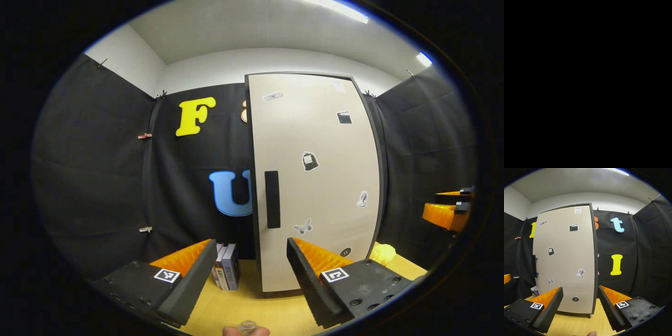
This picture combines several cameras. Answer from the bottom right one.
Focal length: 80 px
Prompt: Estimate the distance between the camera and pixel <620, 228>.
Response: 88.6 cm, roughly.

Prompt: What's the z-distance of the cabinet door near <566, 261> from the camera?
Response: 35.1 cm, roughly.

Prompt: Estimate how far from the lens pixel <631, 230> is.
Response: Looks like 90.1 cm.

Prompt: I'd like to know how much farther pixel <520, 249> is than pixel <591, 208> from where the camera is.
Response: Pixel <520, 249> is 35.8 cm farther back.

